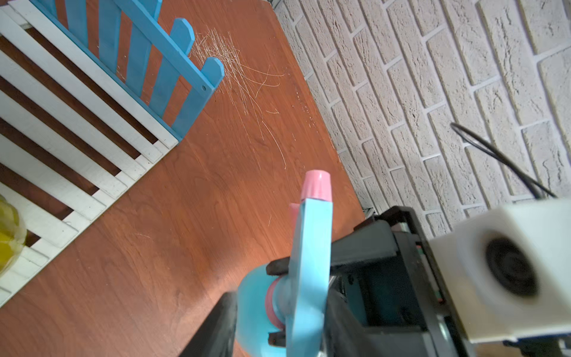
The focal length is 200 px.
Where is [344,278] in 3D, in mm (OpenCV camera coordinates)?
(55, 76, 173)

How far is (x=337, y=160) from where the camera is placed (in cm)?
64.5

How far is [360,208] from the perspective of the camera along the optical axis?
0.676 metres

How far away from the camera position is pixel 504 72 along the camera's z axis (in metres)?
0.419

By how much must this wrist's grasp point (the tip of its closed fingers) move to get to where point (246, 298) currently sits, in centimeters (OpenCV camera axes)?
(-2.8, 3.4, 6.3)

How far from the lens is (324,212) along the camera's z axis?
4.12 inches

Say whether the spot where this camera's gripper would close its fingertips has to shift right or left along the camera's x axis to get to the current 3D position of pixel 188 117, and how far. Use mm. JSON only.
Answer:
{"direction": "left", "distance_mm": 127}

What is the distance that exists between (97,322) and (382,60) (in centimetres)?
72.7

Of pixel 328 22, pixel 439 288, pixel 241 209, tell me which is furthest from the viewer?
pixel 328 22

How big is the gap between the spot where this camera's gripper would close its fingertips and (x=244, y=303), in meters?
0.078

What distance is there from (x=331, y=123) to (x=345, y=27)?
24.9cm

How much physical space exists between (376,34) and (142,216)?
25.46 inches

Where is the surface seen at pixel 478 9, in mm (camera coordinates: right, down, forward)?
(401, -332, 409)

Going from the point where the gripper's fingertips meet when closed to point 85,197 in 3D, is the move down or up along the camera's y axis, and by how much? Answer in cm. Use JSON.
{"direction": "up", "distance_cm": 3.6}

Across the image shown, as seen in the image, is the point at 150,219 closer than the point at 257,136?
Yes

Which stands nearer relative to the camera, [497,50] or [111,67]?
[111,67]

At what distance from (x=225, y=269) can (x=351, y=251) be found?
26.3cm

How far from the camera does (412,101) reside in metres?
0.529

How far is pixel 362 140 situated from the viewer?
0.645 meters

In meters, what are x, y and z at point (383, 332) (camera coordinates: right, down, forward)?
(0.055, 0.075, 0.108)

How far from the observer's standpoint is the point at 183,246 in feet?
0.984

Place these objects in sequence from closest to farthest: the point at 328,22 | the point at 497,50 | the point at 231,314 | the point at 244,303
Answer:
the point at 231,314 < the point at 244,303 < the point at 497,50 < the point at 328,22

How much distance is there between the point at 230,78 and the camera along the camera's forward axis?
43.9 centimetres

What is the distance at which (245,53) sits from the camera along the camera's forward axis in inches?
19.34

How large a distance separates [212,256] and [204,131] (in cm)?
20.7

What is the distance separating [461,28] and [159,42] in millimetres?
587

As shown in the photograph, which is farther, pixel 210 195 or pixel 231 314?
pixel 210 195
